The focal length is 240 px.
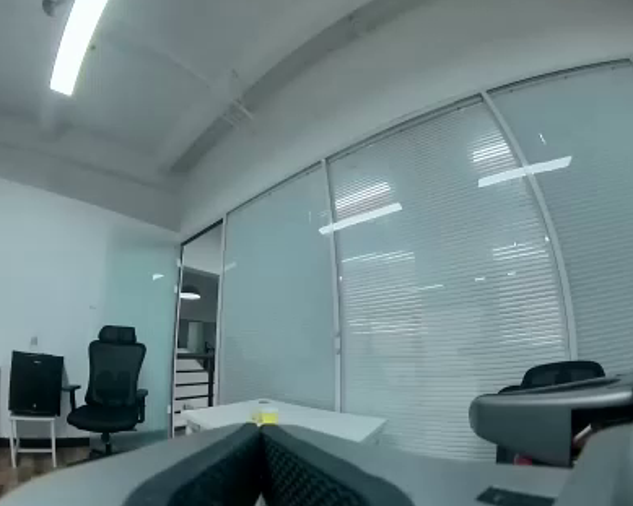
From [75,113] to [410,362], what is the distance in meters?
3.73

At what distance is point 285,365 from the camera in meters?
1.41

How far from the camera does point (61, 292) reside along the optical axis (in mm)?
1454

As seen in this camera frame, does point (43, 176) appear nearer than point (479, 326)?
No

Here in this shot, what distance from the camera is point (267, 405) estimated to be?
45.02 inches

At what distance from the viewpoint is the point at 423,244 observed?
1215 mm

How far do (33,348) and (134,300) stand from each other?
1.11 metres

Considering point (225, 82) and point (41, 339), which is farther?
point (225, 82)

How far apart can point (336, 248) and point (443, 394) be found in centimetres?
93.9

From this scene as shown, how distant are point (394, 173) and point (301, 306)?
950mm

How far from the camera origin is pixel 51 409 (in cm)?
88.5

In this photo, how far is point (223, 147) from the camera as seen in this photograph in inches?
107.61

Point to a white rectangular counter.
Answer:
[316, 423]

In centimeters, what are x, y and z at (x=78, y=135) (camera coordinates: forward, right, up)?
(196.4, -262.6, 154.7)

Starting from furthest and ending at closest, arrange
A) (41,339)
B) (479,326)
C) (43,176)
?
(43,176) → (41,339) → (479,326)

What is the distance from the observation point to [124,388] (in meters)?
1.39

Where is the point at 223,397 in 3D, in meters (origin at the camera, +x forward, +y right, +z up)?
(1.601, -0.693, -1.132)

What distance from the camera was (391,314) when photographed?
1185 millimetres
